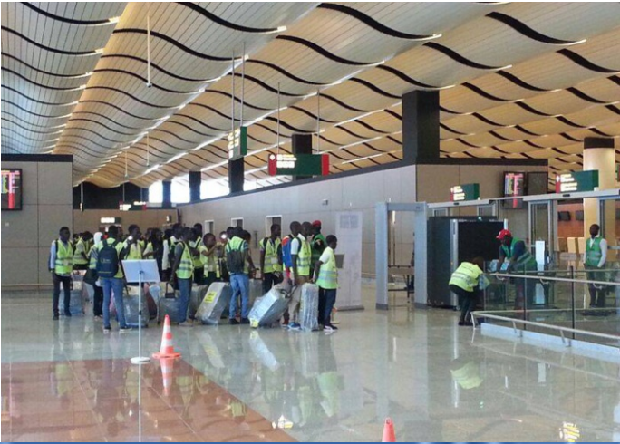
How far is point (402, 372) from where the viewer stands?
877 centimetres

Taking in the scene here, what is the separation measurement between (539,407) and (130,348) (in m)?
5.93

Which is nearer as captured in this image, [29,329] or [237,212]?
[29,329]

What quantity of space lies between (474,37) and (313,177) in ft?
50.5

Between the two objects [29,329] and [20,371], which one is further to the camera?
[29,329]

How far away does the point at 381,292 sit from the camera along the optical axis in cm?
1688

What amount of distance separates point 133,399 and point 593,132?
27839mm

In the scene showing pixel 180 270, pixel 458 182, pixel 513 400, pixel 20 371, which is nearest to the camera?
pixel 513 400

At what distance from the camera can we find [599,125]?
29.7 m

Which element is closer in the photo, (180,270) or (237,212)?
(180,270)

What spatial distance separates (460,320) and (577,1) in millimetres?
6440

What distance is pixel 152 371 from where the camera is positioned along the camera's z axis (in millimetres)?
8773

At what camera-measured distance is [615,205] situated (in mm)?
18422

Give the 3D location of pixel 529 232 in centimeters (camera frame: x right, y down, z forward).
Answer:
(430, 20, 1527)

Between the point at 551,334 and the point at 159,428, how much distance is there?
697 centimetres

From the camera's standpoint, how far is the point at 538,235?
15297 millimetres

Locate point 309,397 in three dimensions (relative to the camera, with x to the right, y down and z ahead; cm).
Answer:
(0, 166, 739)

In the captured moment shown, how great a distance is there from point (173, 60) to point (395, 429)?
49.2ft

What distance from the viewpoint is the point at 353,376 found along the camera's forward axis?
858 centimetres

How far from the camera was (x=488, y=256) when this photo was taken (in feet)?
51.7

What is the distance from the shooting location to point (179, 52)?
1839 centimetres

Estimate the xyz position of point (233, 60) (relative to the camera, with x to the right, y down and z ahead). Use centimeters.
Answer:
(-181, -382, 1842)

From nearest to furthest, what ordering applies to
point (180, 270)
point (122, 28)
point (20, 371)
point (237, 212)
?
point (20, 371) < point (180, 270) < point (122, 28) < point (237, 212)
